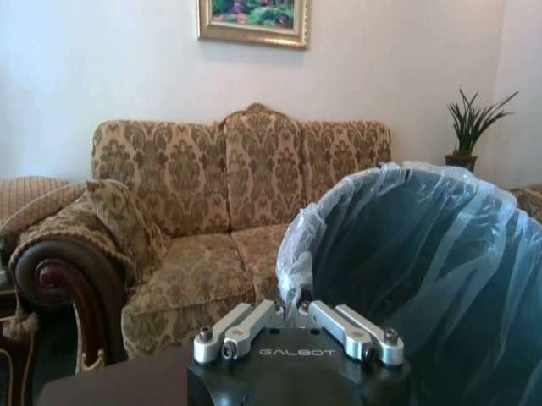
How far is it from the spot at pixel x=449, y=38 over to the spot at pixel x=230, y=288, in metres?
2.72 meters.
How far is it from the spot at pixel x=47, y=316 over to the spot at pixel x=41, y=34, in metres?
1.29 meters.
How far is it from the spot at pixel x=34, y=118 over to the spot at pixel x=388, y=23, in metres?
2.61 meters.
